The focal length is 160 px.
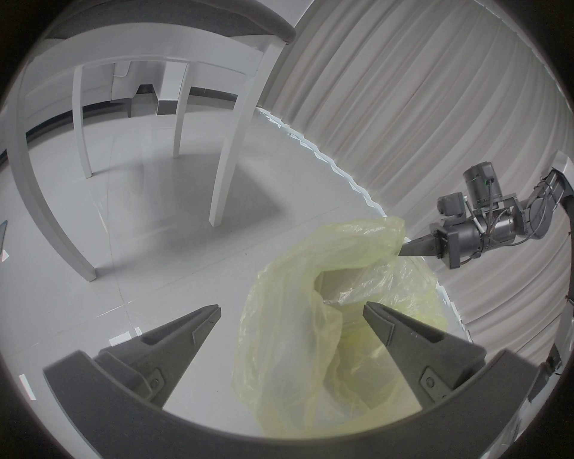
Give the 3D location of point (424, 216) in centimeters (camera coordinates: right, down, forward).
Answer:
(105.1, -10.2, 95.1)

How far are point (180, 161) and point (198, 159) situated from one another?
0.08 m

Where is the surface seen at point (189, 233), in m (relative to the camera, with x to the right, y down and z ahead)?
(-0.252, 0.008, 0.356)

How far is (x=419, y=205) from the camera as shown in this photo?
0.96 metres

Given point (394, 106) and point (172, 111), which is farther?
point (394, 106)

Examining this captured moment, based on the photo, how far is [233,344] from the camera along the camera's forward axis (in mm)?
255

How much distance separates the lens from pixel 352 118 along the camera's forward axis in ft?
3.55

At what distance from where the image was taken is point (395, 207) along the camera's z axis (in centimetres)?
109.6

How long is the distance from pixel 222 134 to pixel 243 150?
0.20 meters

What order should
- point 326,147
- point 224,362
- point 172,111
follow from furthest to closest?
point 326,147 > point 172,111 > point 224,362

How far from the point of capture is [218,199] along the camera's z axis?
0.34 m

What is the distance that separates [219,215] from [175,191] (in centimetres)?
19.3

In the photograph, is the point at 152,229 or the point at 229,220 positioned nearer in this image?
the point at 152,229

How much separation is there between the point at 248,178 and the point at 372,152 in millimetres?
1070

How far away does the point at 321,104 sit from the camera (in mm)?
1213

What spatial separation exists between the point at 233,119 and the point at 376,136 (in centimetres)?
126.7

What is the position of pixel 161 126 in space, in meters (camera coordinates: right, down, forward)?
(-0.670, -0.549, 0.572)

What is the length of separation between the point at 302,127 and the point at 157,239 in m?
1.61

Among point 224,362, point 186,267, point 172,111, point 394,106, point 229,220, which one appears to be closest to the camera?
point 224,362

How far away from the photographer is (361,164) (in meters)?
1.19

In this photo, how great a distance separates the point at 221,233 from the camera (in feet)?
1.32

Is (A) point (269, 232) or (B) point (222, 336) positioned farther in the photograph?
(A) point (269, 232)

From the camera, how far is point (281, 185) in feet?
2.28
